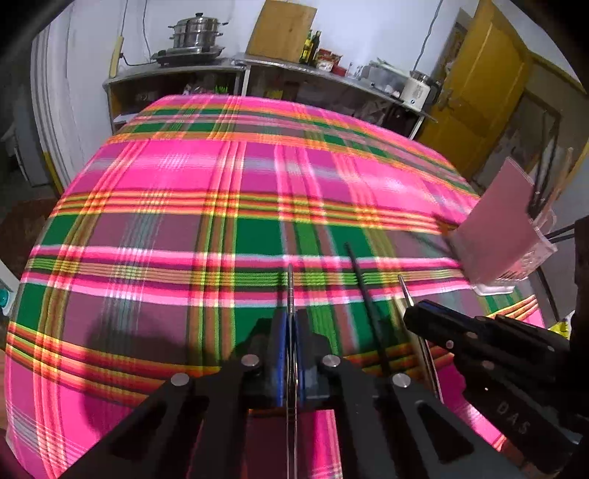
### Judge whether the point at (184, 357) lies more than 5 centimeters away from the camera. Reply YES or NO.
YES

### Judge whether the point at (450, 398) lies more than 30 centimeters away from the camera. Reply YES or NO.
NO

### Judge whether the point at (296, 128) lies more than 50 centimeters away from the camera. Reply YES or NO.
NO

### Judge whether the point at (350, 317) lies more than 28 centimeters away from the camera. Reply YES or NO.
NO

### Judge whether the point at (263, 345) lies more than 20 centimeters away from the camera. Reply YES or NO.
NO

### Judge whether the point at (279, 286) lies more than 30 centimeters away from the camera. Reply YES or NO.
NO

